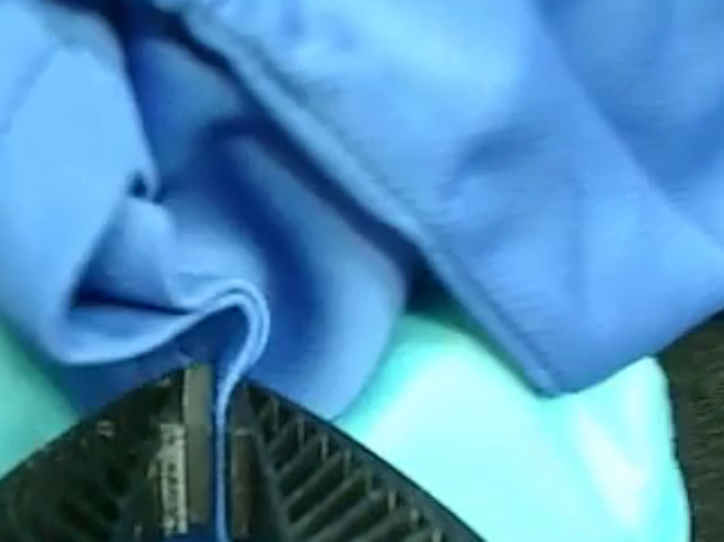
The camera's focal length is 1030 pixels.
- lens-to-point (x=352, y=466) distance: 108 mm
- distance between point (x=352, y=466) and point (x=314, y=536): 11 mm
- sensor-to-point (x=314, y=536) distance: 98 mm
